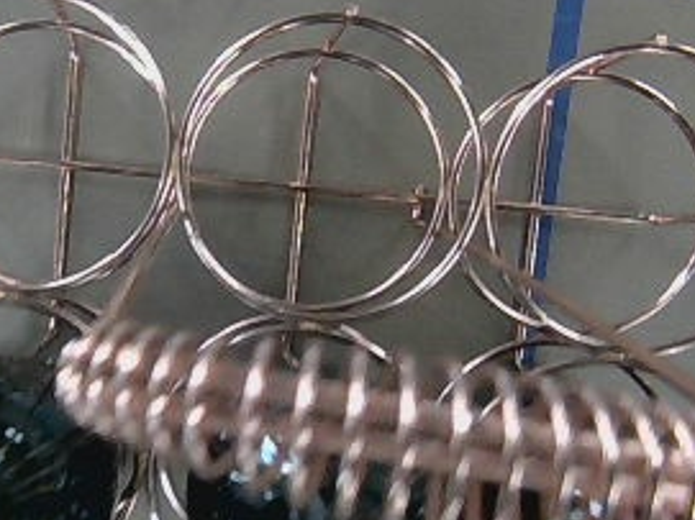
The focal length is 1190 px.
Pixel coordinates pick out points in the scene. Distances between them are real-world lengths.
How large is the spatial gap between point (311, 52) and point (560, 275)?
5.04 inches

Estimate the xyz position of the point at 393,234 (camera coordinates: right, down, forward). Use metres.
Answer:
(0.017, -0.009, 0.452)

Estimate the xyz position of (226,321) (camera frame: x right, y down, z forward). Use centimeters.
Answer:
(-4.5, 2.3, 44.5)

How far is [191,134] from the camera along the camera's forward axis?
387 mm

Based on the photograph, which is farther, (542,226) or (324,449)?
(542,226)

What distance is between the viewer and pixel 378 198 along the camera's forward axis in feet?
1.468

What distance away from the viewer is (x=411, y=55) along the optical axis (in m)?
0.450

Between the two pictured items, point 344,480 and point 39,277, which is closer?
point 344,480

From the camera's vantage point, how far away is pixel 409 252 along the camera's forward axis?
0.453 meters

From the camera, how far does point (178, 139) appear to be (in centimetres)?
41.6

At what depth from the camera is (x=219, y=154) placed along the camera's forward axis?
0.444 meters

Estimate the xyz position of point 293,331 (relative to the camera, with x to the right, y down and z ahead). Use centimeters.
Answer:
(-2.0, 2.7, 43.8)

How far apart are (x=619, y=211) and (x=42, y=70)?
0.728ft

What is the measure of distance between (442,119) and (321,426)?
0.333 m

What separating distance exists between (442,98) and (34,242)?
161 millimetres

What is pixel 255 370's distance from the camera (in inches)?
5.09

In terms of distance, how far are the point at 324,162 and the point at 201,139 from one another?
0.047 metres

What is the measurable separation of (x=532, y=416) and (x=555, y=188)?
0.333 m

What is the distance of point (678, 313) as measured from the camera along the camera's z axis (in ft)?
1.514

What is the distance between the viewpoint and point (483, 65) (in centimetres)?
45.3

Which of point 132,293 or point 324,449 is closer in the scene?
point 324,449
